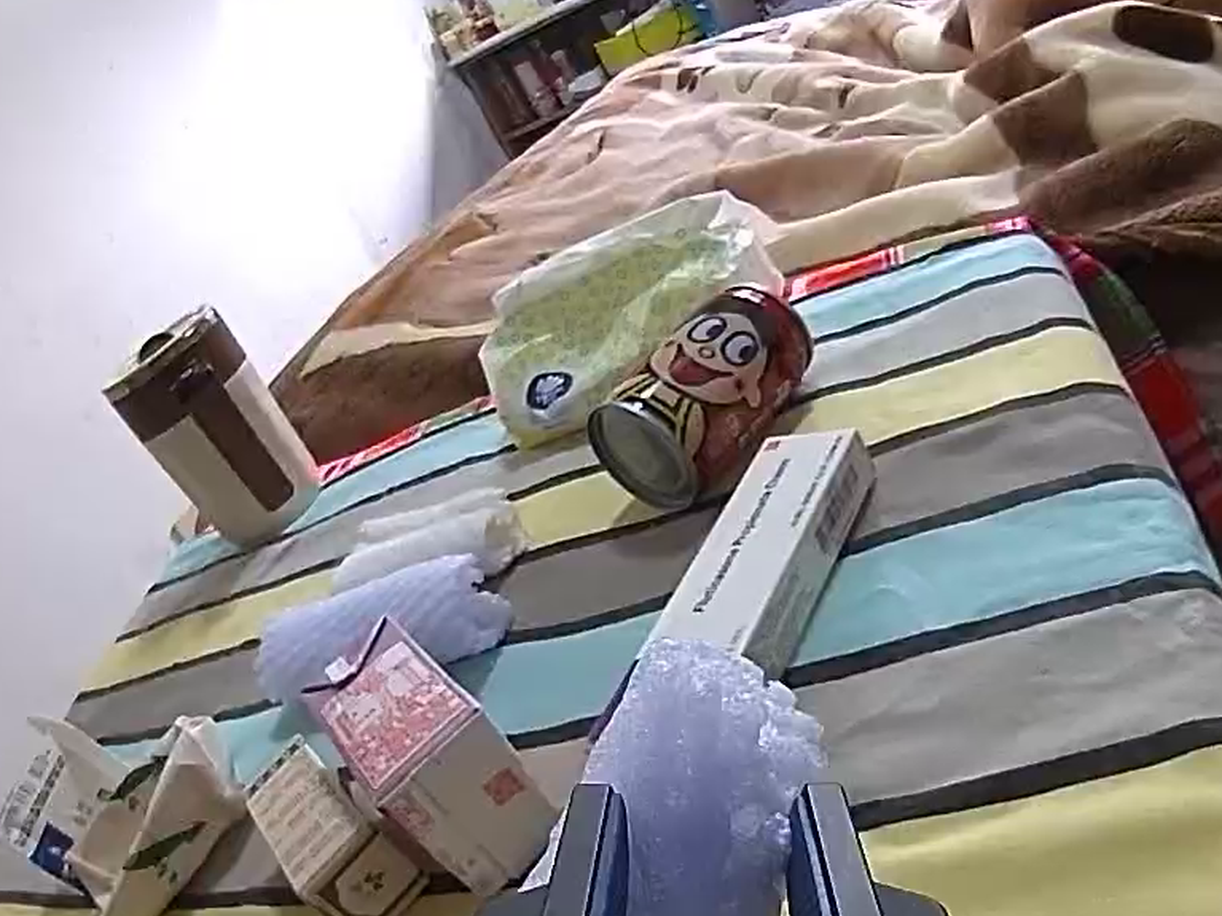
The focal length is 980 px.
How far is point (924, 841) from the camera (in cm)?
20.9
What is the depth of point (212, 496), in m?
0.520
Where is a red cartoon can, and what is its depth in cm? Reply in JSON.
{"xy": [676, 435], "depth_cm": 33.7}
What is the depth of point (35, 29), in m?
1.190
